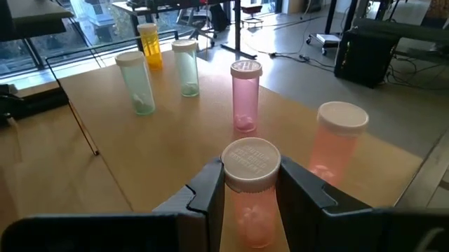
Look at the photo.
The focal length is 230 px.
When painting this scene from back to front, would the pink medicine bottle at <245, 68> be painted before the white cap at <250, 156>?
Yes.
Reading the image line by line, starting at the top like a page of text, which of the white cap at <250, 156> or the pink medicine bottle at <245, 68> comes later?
The white cap.
